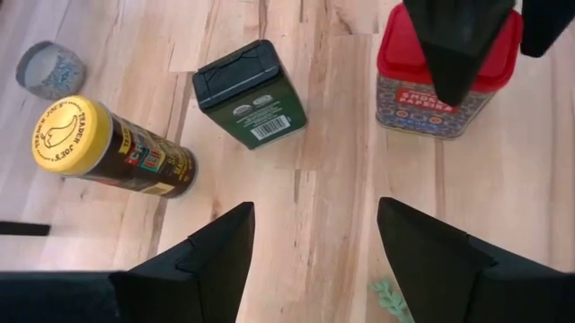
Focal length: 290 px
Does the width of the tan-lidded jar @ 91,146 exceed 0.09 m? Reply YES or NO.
NO.
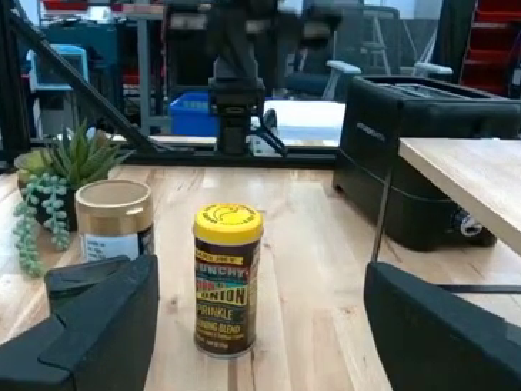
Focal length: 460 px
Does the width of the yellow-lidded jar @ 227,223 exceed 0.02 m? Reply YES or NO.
YES.
